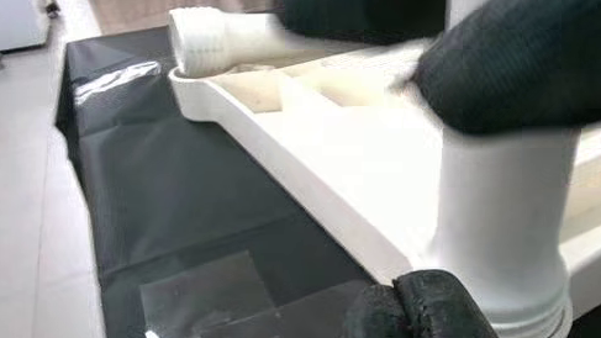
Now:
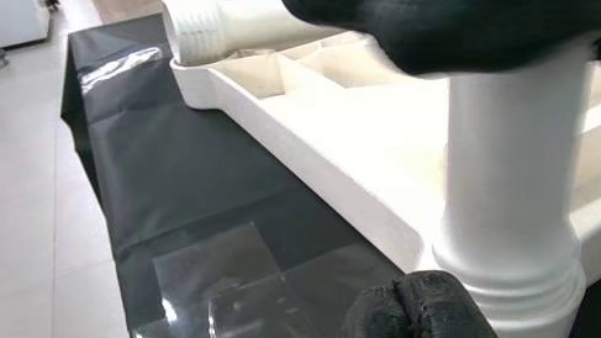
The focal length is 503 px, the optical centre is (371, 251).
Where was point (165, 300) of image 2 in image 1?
[151, 332]
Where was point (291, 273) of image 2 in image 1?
[287, 308]
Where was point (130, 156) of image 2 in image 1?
[122, 173]
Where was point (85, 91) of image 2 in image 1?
[79, 103]
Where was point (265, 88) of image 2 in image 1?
[263, 103]
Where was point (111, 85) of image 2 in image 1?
[106, 98]
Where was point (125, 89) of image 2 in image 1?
[120, 102]
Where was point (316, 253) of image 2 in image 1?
[313, 287]
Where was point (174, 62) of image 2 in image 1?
[175, 73]
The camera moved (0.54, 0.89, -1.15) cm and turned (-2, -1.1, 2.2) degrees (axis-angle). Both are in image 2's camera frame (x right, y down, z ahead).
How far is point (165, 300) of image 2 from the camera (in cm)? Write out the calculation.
In image 1: (151, 332)
Lens distortion: small
Without the rotation = (151, 332) rotated by (2, 1.1, -2.2) degrees = (166, 322)
Parallax in y = 322 − 300 = 22 px
Pixels from centre = 322 − 251 = 71 px
Depth = (focal length × move down − pixels from centre × move ahead) / parallax = (503 × 0.89 − 71 × (-1.15)) / 22 = (447.67 − (-81.65)) / 22 = 529.32 / 22 = 24.1 cm
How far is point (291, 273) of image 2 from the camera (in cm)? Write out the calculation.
In image 1: (287, 308)
Lens distortion: small
Without the rotation = (287, 308) rotated by (2, 1.1, -2.2) degrees = (299, 293)
Parallax in y = 293 − 273 = 20 px
Pixels from centre = 293 − 251 = 42 px
Depth = (focal length × move down − pixels from centre × move ahead) / parallax = (503 × 0.89 − 42 × (-1.15)) / 20 = (447.67 − (-48.3)) / 20 = 495.97 / 20 = 24.8 cm
